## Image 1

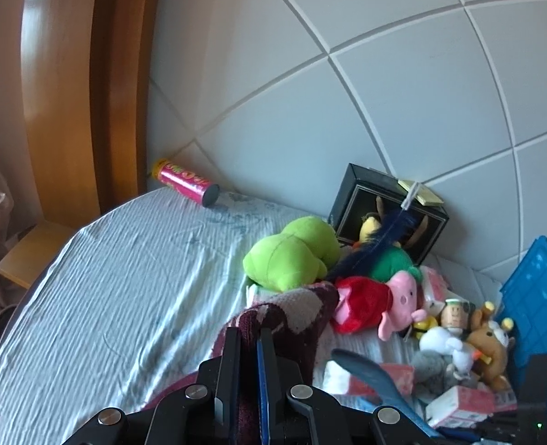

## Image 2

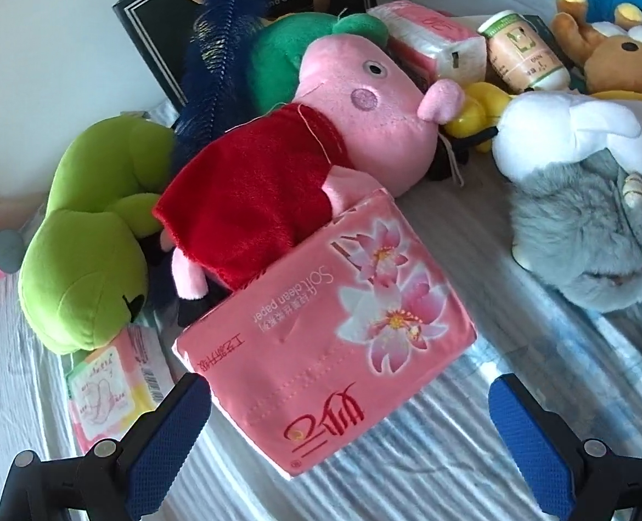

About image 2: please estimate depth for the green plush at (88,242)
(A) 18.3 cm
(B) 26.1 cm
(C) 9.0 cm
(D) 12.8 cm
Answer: (A)
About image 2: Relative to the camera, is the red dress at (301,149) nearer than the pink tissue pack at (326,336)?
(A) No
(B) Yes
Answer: (A)
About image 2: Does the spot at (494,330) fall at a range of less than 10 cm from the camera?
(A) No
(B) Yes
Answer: (A)
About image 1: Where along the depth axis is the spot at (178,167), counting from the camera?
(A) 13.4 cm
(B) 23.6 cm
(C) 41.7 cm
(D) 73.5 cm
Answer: (D)
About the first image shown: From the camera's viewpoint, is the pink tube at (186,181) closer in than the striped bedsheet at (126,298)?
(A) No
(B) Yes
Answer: (A)
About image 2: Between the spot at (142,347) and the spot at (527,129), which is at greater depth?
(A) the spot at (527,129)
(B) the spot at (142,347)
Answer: (B)
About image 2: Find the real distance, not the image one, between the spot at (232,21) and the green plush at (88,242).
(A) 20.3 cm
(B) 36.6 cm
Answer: (A)
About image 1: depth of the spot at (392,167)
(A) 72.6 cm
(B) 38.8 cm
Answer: (A)
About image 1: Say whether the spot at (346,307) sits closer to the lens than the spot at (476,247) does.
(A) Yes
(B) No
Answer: (A)
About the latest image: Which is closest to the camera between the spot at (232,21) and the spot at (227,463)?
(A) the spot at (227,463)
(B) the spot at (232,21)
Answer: (A)
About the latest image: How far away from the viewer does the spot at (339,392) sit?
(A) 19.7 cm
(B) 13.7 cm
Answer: (B)
